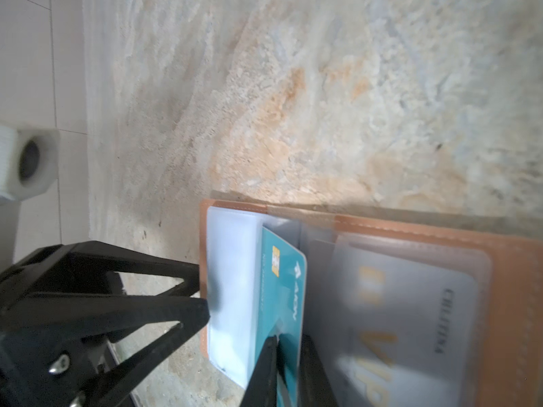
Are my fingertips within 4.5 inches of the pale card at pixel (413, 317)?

yes

